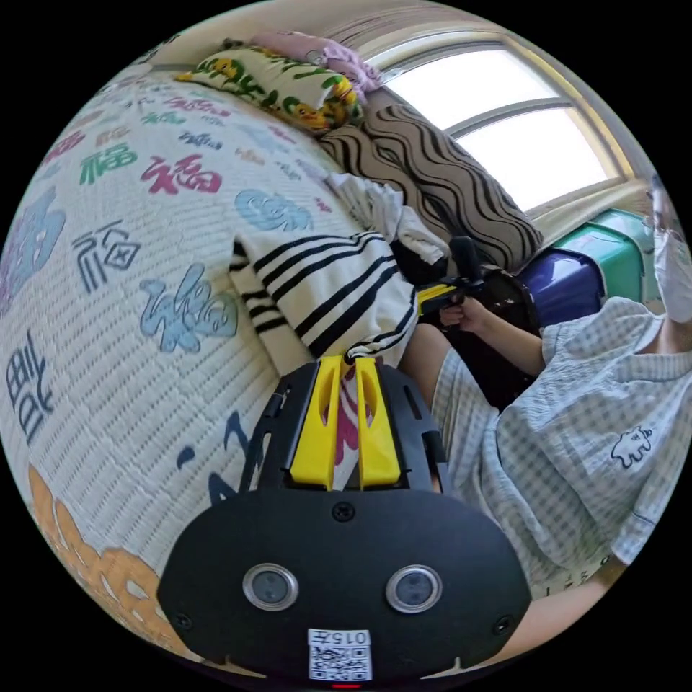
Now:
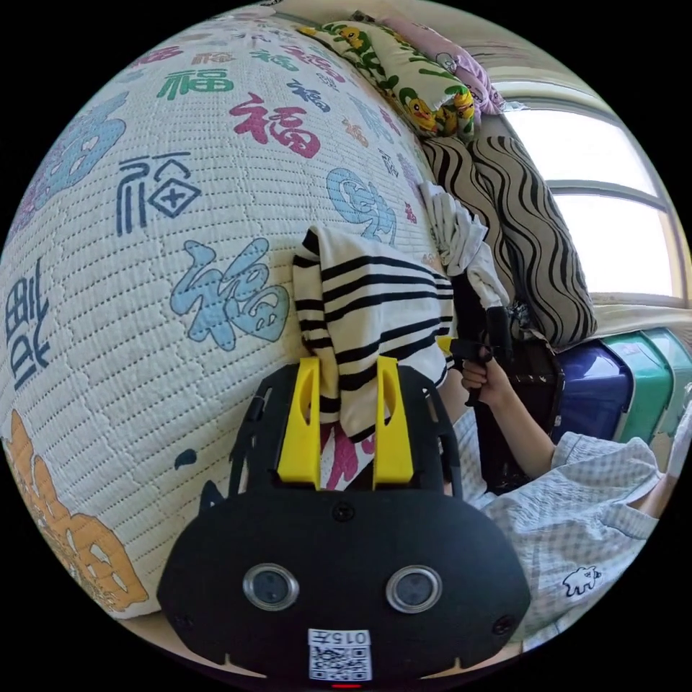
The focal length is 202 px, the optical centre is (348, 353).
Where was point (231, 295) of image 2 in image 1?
[185, 310]
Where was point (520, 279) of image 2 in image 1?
[453, 225]
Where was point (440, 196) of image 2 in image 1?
[347, 182]
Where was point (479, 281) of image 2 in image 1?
[413, 240]
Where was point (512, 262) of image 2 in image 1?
[439, 213]
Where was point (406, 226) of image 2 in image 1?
[322, 217]
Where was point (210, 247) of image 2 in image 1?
[159, 281]
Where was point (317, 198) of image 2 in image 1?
[232, 220]
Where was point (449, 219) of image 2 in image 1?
[362, 198]
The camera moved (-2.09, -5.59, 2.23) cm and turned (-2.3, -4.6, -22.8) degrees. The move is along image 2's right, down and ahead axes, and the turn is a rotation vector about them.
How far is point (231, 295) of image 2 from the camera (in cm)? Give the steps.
In image 1: (185, 310)
Lens distortion: too large to triangulate
Depth by eye ≈ 13.9 cm
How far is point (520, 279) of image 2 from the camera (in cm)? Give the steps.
In image 1: (453, 225)
Lens distortion: too large to triangulate
Depth by eye ≈ 78.4 cm
